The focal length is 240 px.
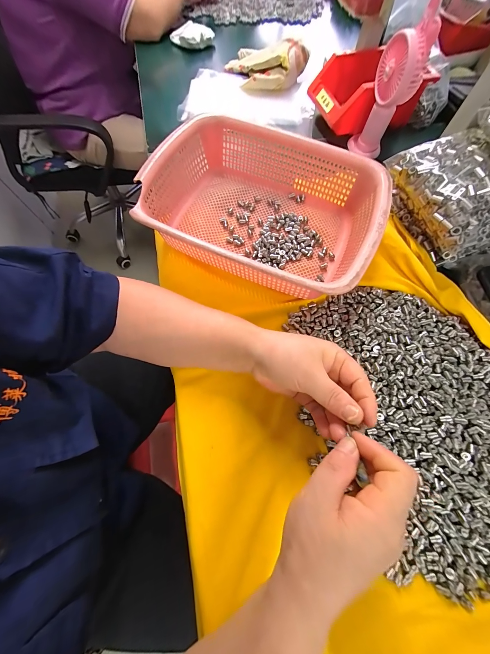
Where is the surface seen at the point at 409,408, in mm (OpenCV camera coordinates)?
(179, 88, 265)

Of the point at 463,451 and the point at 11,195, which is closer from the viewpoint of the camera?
the point at 463,451

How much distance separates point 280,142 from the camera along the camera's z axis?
0.345m

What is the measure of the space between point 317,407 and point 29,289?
0.900ft

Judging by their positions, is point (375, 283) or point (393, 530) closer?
point (393, 530)

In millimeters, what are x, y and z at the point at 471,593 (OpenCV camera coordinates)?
(204, 240, 220)

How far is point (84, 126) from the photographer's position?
2.265 feet

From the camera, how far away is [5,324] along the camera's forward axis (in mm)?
170

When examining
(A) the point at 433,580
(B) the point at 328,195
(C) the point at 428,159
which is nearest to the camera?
(A) the point at 433,580

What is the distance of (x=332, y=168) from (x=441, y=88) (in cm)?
36.5

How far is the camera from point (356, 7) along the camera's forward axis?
15.74 inches

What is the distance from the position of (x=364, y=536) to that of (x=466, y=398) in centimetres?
21.1

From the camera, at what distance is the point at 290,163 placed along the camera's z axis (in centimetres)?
36.2

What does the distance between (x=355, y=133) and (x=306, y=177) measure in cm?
20.1

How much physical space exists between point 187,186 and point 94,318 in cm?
25.5

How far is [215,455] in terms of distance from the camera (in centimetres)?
25.8

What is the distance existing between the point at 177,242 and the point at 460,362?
0.367 metres

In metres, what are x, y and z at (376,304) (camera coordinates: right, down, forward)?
(0.172, -0.030, 0.319)

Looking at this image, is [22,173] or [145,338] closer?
[145,338]

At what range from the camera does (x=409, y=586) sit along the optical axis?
0.738ft

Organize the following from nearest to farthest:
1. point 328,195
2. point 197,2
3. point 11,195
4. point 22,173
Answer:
point 328,195 < point 197,2 < point 22,173 < point 11,195

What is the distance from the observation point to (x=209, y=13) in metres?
0.720

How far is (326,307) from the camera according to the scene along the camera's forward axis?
327 mm
